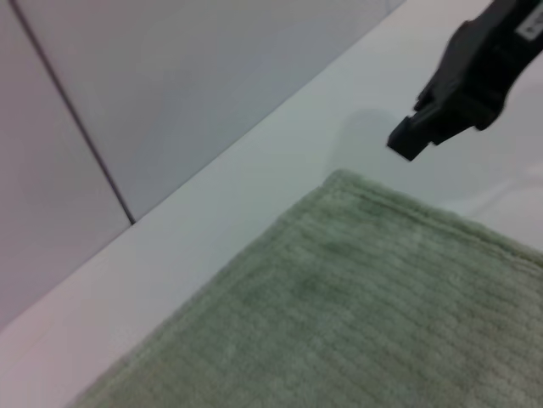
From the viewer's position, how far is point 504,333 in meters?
0.304

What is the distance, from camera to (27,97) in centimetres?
33.3

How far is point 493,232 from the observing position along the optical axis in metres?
0.355

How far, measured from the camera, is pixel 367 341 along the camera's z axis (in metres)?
0.314

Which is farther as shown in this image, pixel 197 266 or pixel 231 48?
pixel 231 48

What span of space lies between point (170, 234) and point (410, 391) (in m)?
0.218

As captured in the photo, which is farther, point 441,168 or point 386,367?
point 441,168

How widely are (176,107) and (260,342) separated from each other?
0.203 m

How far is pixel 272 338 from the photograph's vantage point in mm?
325

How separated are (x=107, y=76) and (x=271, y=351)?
219 mm

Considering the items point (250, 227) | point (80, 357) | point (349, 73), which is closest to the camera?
point (80, 357)

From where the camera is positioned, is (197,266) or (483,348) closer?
(483,348)

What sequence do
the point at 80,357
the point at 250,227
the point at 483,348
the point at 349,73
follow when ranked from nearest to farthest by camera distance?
the point at 483,348 → the point at 80,357 → the point at 250,227 → the point at 349,73

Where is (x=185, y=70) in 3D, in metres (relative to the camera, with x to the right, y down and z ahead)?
(-0.064, -0.107, 0.412)

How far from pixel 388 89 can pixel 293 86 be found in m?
0.092

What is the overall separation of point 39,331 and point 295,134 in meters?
0.267

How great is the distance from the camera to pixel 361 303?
334mm

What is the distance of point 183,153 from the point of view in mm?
445

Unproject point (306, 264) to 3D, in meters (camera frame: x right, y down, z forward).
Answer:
(0.029, 0.041, 0.363)

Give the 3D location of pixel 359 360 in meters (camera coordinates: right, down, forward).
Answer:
(0.055, 0.091, 0.306)

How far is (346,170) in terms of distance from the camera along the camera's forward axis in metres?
0.418

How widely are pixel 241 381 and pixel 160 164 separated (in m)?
0.200

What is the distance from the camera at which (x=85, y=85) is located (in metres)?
0.357
